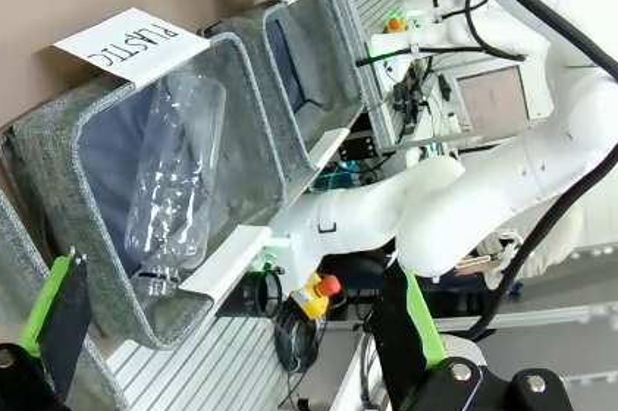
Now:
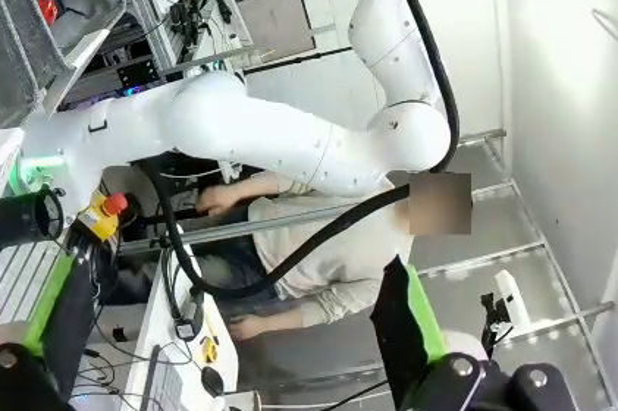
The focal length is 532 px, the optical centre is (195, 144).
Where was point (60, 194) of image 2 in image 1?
[280, 272]
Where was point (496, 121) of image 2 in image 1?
out of view
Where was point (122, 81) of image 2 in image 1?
[341, 154]
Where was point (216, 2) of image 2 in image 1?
[437, 78]
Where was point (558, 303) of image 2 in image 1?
out of view
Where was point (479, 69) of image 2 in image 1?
out of view
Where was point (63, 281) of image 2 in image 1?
on the gripper
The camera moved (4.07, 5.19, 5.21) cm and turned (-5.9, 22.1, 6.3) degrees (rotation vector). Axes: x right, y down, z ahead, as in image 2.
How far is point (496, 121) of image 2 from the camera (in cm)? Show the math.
In image 1: out of view, so can't triangulate
Depth ≈ 356.7 cm
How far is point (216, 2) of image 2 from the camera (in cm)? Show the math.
In image 1: (437, 78)
Lens distortion: too large to triangulate
Depth ≈ 278.9 cm
